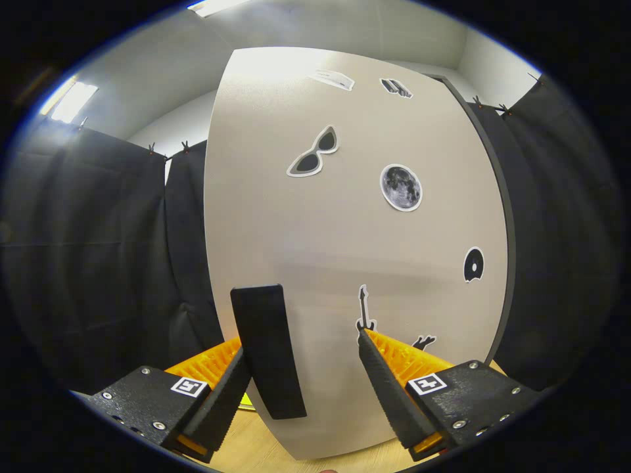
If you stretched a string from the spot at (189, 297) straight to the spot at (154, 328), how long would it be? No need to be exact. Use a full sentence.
The real-world distance between the spot at (189, 297) and the spot at (154, 328) is approximately 11 in.
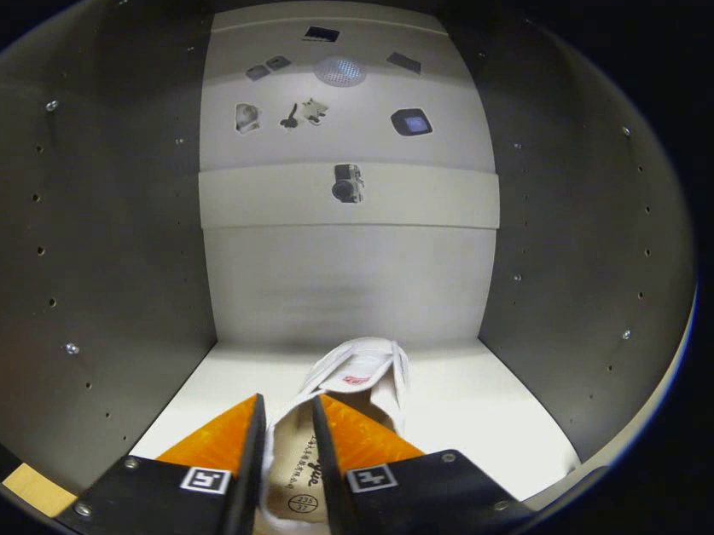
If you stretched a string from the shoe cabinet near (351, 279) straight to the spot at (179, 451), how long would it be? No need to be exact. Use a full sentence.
The real-world distance between the shoe cabinet near (351, 279) and the spot at (179, 451) is approximately 10 in.
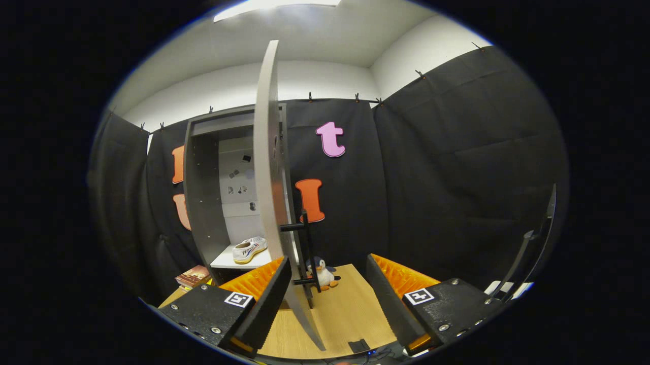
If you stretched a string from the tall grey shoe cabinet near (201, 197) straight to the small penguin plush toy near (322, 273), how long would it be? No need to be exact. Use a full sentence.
The real-world distance between the tall grey shoe cabinet near (201, 197) and the small penguin plush toy near (322, 273) is approximately 26 in.
